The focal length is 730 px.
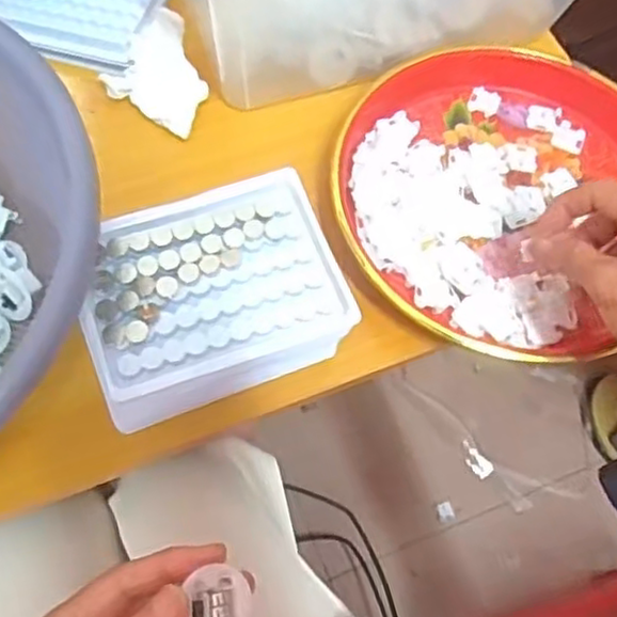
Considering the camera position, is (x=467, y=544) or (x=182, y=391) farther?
(x=467, y=544)

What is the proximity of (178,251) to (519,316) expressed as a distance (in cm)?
20.5

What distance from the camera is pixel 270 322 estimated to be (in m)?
0.370

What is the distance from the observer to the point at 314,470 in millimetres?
894

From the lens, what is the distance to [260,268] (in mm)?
382

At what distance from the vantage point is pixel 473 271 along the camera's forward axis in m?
0.453

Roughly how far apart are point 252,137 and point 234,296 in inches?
6.37

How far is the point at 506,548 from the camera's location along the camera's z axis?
34.43 inches

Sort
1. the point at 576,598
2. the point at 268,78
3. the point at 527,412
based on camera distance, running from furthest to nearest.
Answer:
1. the point at 527,412
2. the point at 576,598
3. the point at 268,78

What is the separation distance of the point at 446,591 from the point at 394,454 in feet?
0.549

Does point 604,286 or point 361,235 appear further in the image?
point 361,235

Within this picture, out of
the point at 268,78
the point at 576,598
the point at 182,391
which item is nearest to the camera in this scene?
the point at 182,391

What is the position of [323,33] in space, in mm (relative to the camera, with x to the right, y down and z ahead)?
(10, -187, 501)

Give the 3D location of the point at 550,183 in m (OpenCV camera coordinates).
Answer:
(0.156, -0.081, 0.491)

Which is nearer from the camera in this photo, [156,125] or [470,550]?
[156,125]

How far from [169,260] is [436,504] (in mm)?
634

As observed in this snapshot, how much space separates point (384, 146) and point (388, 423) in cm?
52.4

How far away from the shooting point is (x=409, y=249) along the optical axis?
454 millimetres

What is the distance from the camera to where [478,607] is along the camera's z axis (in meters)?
0.837

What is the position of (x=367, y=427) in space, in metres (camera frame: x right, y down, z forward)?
(0.073, 0.150, 0.929)

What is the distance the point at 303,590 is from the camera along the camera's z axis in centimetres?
43.8

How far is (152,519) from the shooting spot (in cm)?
44.5

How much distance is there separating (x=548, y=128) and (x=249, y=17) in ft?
0.702
